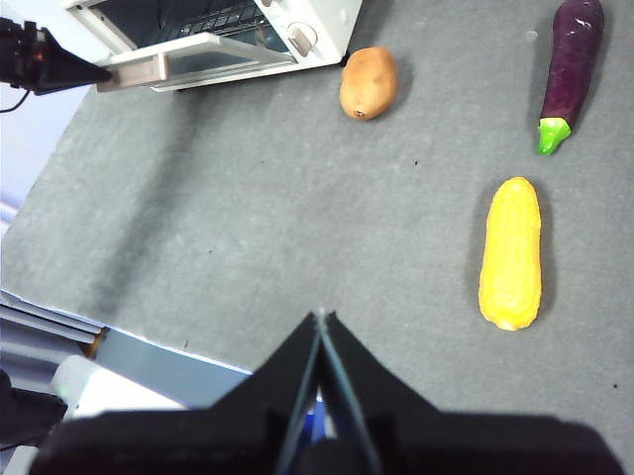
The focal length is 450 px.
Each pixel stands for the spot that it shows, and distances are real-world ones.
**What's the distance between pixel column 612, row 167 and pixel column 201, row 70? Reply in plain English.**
The distance separating pixel column 612, row 167 and pixel column 201, row 70 is roughly 53.7 centimeters.

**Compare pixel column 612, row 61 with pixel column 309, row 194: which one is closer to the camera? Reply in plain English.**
Between pixel column 612, row 61 and pixel column 309, row 194, the one that comes first in depth is pixel column 612, row 61.

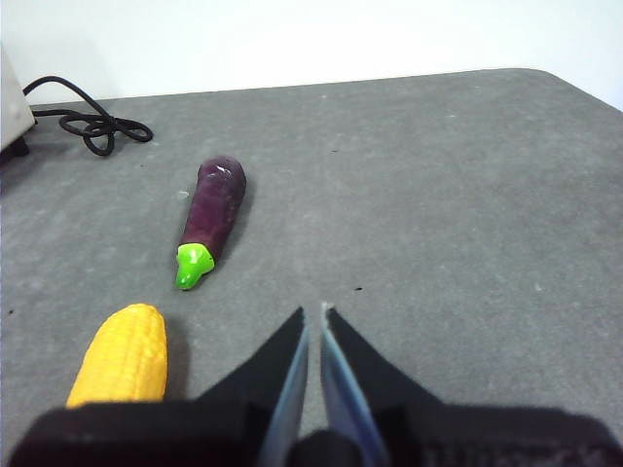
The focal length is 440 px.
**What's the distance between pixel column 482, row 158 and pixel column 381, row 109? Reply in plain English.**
The distance separating pixel column 482, row 158 and pixel column 381, row 109 is roughly 19.3 centimeters.

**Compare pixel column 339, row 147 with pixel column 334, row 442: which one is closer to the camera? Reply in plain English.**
Between pixel column 339, row 147 and pixel column 334, row 442, the one that comes first in depth is pixel column 334, row 442.

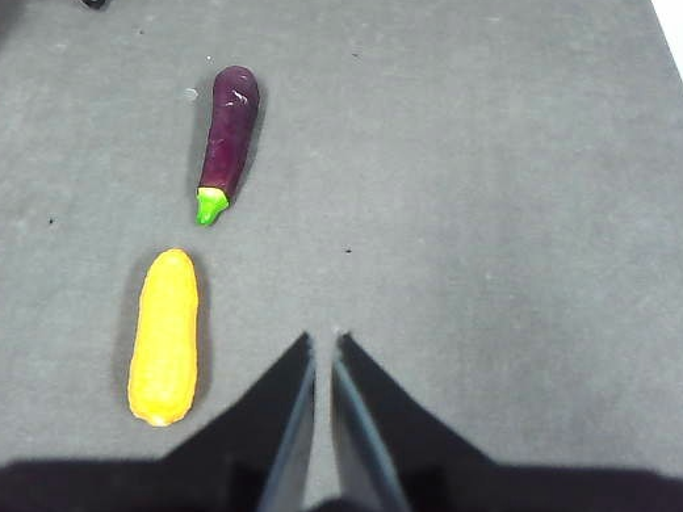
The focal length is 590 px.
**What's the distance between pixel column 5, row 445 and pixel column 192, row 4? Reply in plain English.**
The distance separating pixel column 5, row 445 and pixel column 192, row 4 is roughly 46.3 centimeters.

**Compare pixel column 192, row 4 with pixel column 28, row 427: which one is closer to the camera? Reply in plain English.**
Between pixel column 192, row 4 and pixel column 28, row 427, the one that comes first in depth is pixel column 28, row 427.

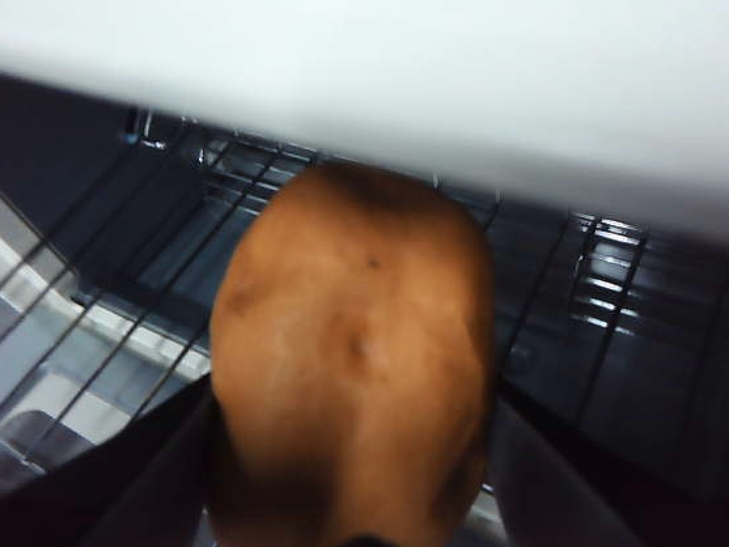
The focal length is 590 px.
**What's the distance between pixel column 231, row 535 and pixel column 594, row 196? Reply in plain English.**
The distance separating pixel column 231, row 535 and pixel column 594, row 196 is roughly 8.6 centimeters.

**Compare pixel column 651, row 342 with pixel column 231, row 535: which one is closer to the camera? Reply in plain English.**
Between pixel column 651, row 342 and pixel column 231, row 535, the one that comes first in depth is pixel column 231, row 535.

